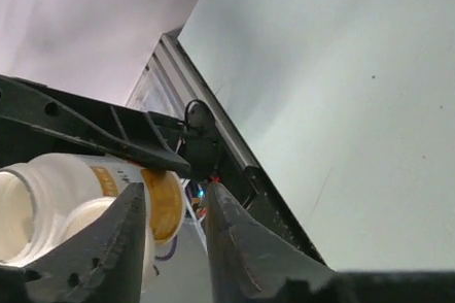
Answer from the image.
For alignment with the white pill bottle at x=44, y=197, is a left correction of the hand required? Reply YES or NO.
YES.

